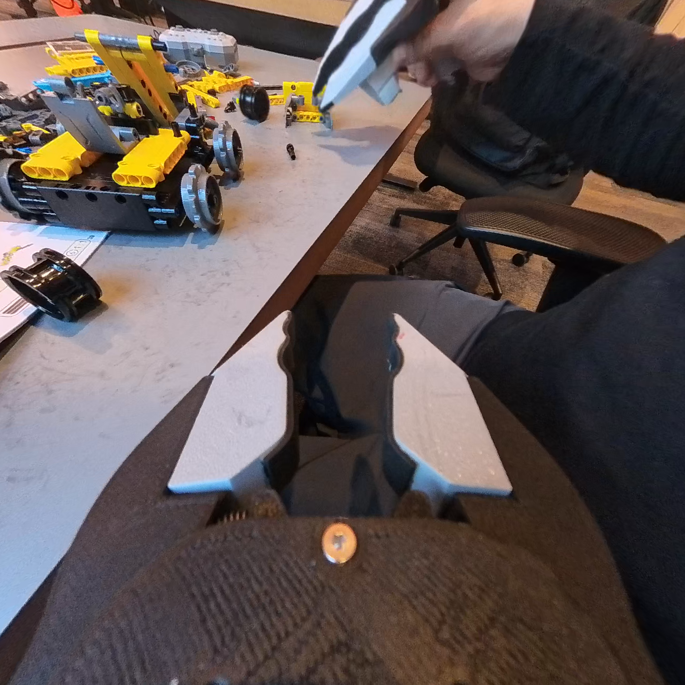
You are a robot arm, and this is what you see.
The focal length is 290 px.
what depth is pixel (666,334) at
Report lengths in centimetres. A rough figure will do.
13
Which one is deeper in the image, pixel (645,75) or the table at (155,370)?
pixel (645,75)
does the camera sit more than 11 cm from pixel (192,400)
No.
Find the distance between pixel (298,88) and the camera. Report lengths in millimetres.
337
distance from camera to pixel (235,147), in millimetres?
236
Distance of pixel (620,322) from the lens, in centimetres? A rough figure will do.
15
